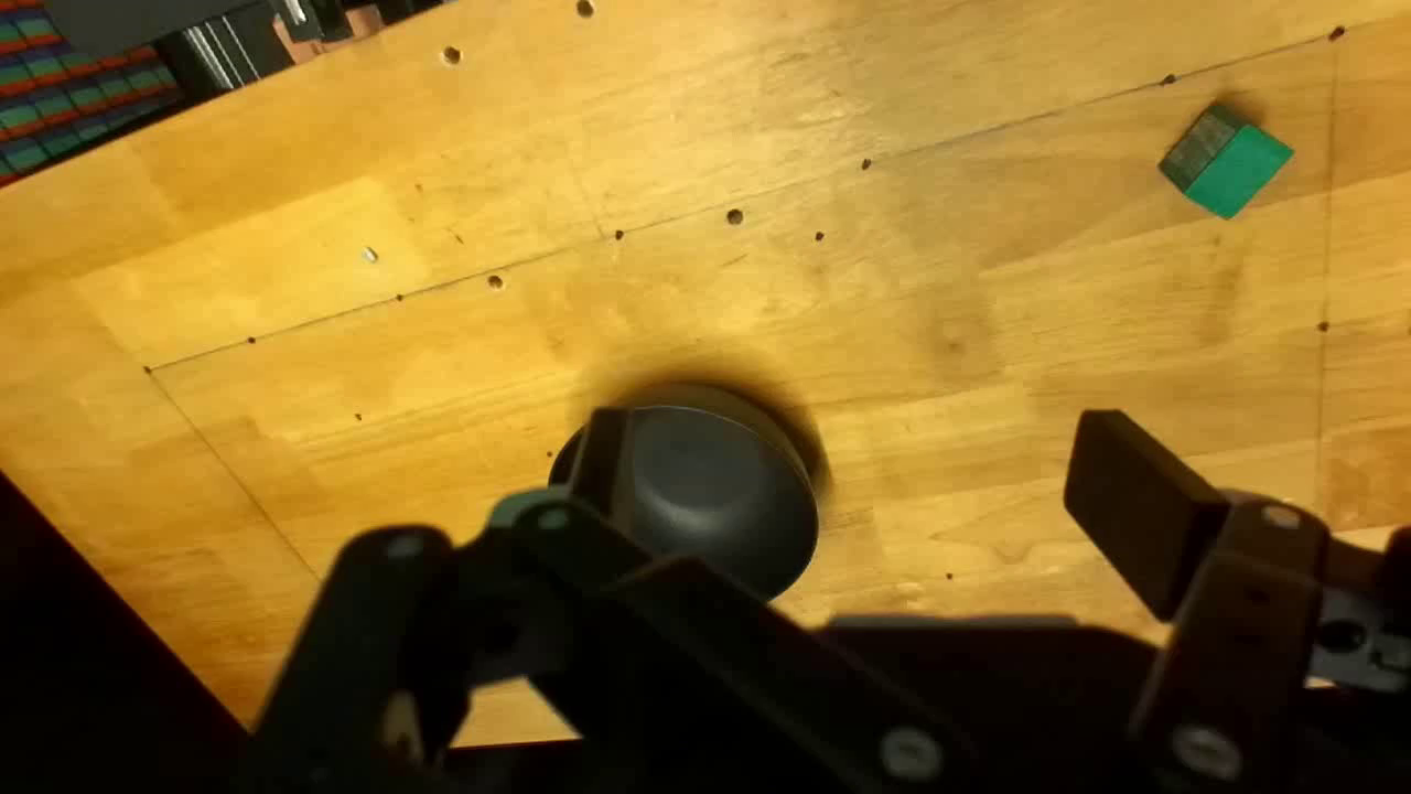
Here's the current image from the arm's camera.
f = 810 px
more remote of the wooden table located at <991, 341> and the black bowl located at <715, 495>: black bowl
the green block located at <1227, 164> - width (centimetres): 5
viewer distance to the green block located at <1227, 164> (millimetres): 377
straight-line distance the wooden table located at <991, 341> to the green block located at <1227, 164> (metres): 0.15
